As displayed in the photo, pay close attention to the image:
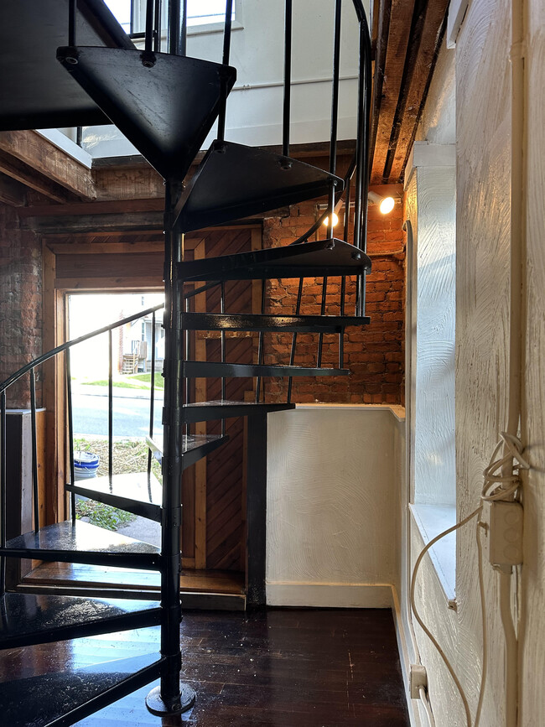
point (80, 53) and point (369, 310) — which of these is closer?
point (80, 53)

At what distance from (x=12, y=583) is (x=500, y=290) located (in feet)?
12.7

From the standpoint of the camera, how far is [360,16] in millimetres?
1928

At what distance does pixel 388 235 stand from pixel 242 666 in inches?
106

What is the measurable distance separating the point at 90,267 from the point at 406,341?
8.30 ft

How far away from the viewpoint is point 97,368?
161 inches

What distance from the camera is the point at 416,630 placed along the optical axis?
6.79 ft

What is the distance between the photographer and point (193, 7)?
3701mm

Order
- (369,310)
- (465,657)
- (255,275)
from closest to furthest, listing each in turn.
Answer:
(465,657)
(255,275)
(369,310)

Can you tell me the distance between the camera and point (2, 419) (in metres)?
2.50

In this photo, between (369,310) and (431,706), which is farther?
(369,310)

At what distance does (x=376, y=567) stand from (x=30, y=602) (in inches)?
79.0

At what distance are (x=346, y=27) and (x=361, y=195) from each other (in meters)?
1.86

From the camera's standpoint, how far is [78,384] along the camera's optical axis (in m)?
4.09

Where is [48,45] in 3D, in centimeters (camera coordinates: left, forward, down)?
(82, 186, -116)

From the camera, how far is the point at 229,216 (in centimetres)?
220

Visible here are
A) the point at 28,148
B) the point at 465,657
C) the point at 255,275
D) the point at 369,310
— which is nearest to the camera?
the point at 465,657

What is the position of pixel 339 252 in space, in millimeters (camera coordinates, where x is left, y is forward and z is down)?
(-248, 1868, -406)

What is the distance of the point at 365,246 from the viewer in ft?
6.88

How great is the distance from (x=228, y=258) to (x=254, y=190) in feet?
0.92

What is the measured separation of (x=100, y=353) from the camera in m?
4.03

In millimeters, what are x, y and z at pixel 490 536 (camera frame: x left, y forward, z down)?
(-324, 759, 258)
